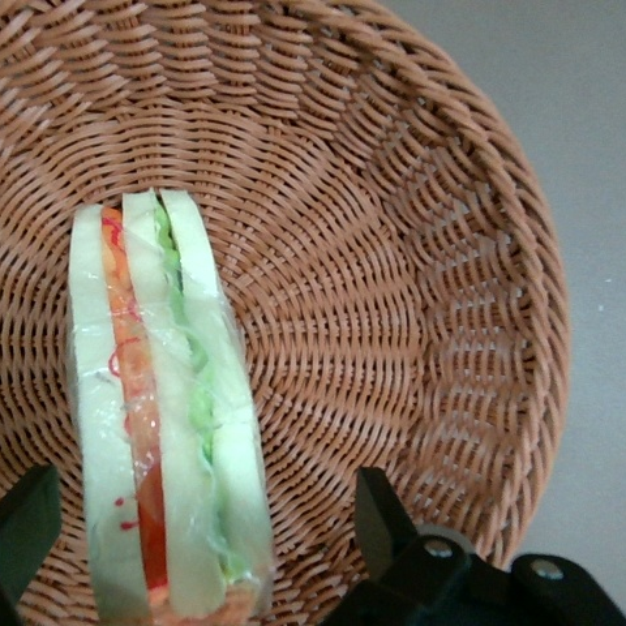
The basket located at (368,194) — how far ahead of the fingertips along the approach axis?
3.1 inches.
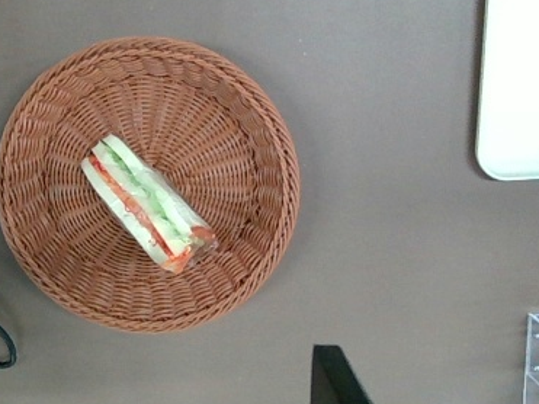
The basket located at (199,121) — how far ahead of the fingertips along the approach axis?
16.4 inches.
